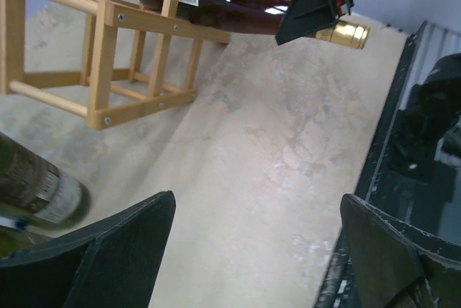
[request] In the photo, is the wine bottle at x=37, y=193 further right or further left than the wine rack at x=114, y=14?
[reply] Left
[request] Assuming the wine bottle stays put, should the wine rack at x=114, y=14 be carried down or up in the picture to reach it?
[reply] Down
